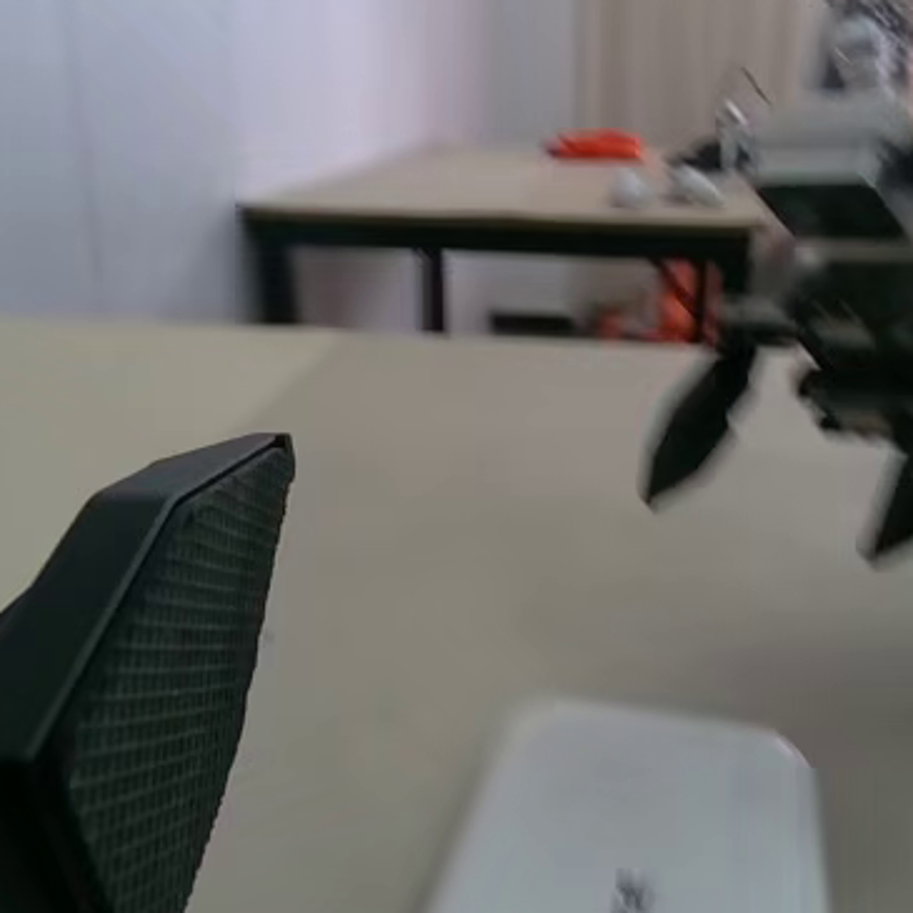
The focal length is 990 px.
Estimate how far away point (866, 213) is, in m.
0.281
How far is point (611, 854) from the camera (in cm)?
26.7
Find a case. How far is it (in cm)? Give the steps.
Pixel: (631, 859)
Opposite edges: (448, 852), (824, 852)
Size in the image = 824 - 448 = 376 px
True size ≈ 10.4 cm
Depth = focal length · true size / size in the image = 990 · 10.4 / 376 = 27.4 cm
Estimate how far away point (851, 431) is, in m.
0.331
